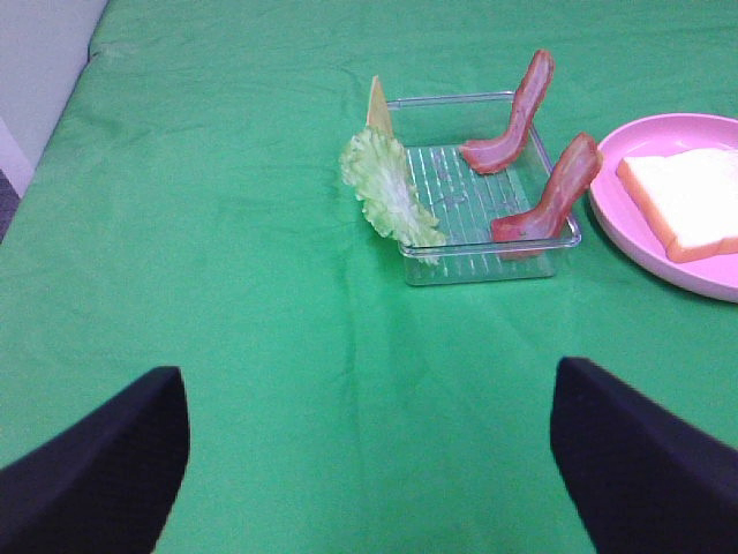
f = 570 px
**Question:** Along the image's horizontal, which way should someone push the lettuce to move it toward the bacon strip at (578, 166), left or right?
A: right
B: left
**Answer:** A

**Question:** From the camera's view, which of the two is not the leftmost: the bacon strip or the lettuce?
A: the lettuce
B: the bacon strip
**Answer:** B

